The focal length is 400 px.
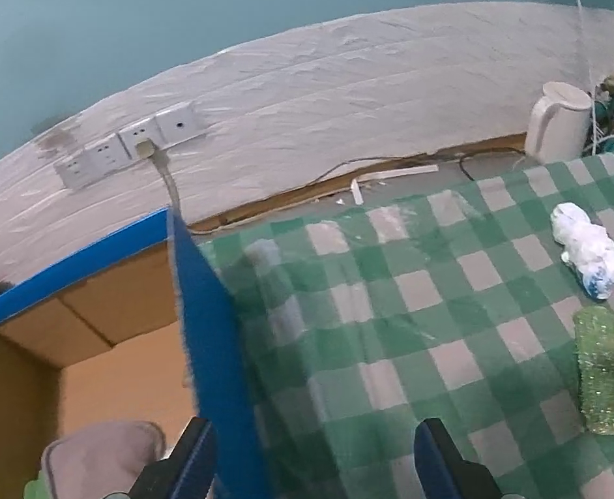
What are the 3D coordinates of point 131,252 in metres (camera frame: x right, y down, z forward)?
(-0.126, -0.002, 0.271)

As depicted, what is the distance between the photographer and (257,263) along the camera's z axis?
341mm

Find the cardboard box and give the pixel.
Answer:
(212, 377)

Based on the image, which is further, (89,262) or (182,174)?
(182,174)

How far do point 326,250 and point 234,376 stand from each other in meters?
0.14

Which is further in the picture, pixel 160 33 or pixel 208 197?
pixel 208 197

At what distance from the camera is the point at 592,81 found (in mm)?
842

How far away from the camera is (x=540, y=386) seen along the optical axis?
24.2cm

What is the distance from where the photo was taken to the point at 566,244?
294 millimetres

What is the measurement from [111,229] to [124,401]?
0.72 m

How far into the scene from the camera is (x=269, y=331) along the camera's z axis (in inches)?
11.78

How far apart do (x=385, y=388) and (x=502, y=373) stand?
0.09 meters

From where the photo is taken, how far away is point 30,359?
315mm

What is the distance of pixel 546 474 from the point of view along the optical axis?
196 mm

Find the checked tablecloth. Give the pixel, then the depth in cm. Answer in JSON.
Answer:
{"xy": [382, 338], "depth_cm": 28.0}

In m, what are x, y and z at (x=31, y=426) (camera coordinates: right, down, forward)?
(-0.257, 0.149, 0.278)

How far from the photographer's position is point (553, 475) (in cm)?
19.4

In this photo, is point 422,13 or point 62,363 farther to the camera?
point 422,13

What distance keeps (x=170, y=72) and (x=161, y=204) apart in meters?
0.33
